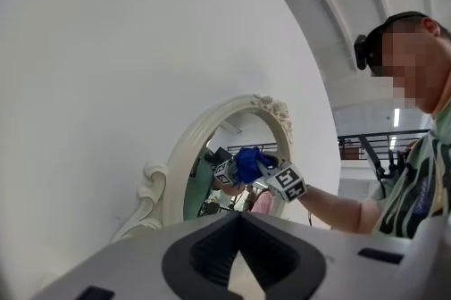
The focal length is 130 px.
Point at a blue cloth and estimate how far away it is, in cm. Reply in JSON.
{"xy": [246, 159], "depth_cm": 44.1}
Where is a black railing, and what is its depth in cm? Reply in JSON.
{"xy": [351, 149], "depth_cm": 328.9}
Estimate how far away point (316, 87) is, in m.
1.092
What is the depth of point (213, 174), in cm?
40.2
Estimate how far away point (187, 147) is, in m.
0.310
